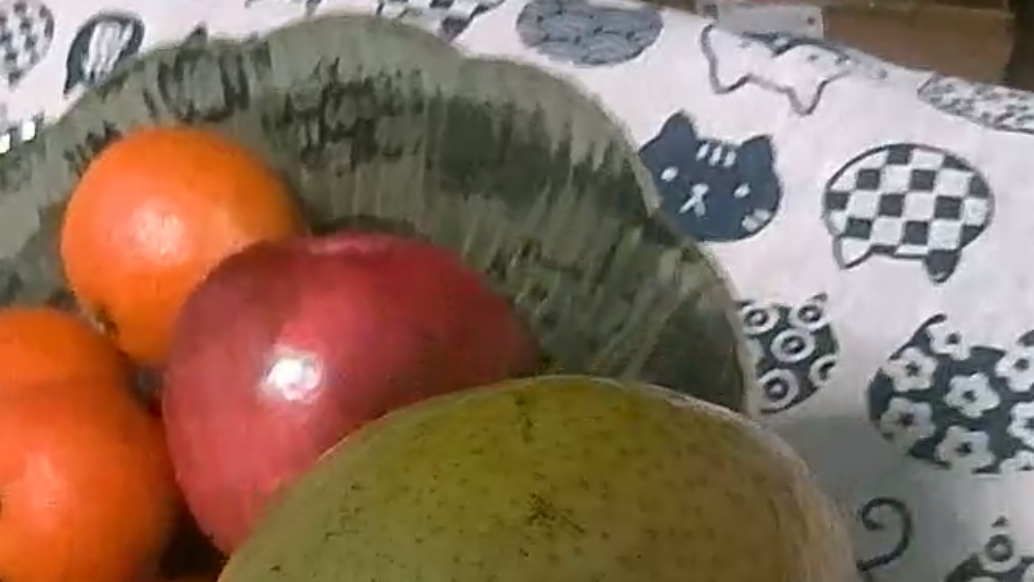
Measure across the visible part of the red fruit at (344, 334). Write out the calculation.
Actual size: about 6.2 cm
Edges: (168, 441), (464, 263)
Apparent size = sqrt((464 - 168)^2 + (441 - 263)^2) = 345 px
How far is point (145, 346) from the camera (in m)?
0.212
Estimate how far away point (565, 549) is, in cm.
8.4
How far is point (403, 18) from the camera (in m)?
0.266
